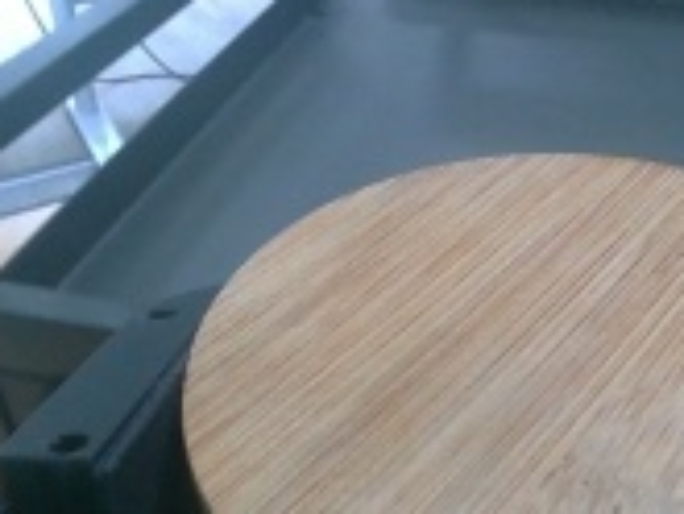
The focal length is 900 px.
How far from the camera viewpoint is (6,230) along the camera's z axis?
483 millimetres

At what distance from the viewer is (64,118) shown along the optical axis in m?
2.100

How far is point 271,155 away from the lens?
29.3 cm

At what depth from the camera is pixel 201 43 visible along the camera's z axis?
236.6 centimetres

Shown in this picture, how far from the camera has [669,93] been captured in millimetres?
320

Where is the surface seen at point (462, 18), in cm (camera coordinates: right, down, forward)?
(5.2, -10.1, 38.4)

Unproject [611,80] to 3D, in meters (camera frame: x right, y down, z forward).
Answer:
(0.101, -0.066, 0.330)

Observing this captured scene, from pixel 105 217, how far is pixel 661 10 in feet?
0.849

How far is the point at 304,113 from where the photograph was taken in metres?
0.316

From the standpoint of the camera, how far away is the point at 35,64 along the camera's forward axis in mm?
228

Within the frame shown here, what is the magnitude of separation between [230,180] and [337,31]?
122mm

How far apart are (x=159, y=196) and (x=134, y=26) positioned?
0.048 metres

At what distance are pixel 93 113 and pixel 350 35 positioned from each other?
69.43 inches

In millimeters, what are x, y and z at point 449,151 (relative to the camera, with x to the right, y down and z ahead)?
(36, -34, 294)

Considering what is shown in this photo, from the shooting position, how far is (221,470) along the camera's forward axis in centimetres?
6.5

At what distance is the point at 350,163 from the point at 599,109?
0.308 feet

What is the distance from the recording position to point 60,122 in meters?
2.090
